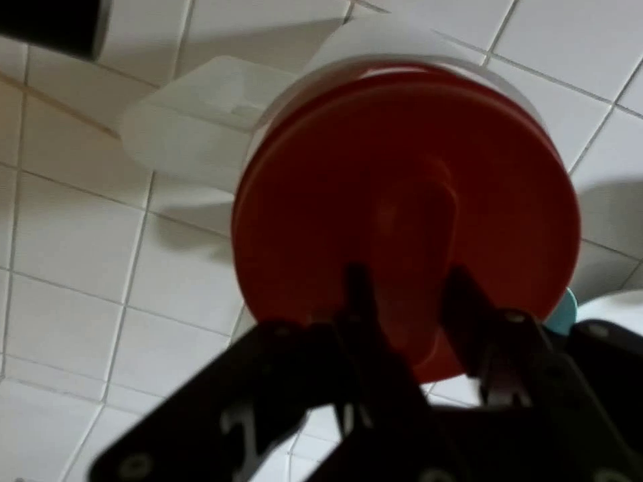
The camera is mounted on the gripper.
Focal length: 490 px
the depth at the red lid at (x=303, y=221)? 158 millimetres or so.
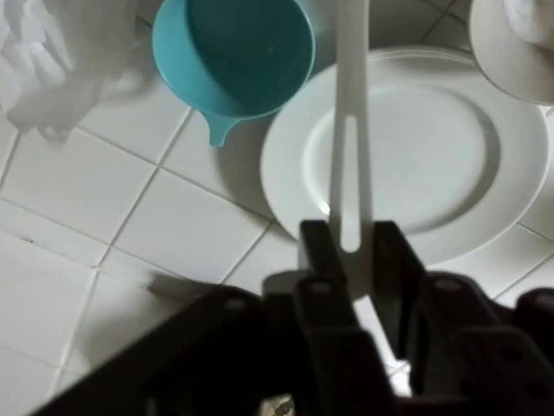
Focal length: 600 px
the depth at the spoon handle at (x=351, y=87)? 163 millimetres or so.
